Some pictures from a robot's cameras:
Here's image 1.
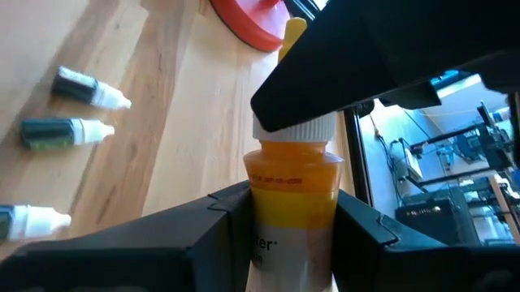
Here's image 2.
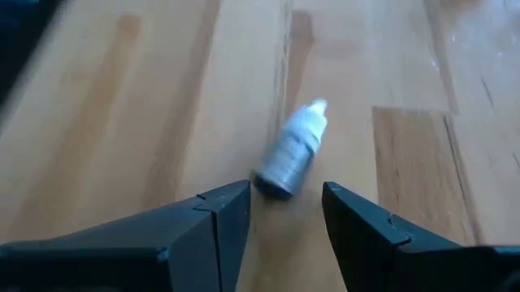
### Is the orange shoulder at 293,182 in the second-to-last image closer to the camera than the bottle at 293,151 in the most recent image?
yes

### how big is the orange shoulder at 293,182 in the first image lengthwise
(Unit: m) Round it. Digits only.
0.03

